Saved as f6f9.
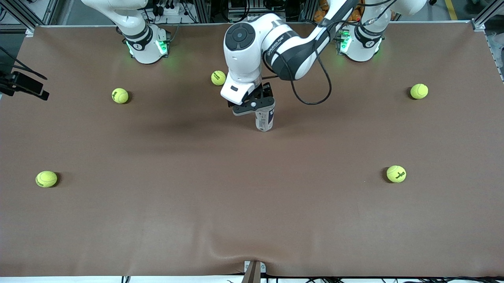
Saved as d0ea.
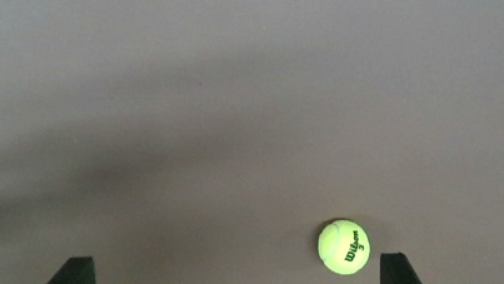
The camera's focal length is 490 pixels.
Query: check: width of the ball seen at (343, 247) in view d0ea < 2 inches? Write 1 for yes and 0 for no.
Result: 0
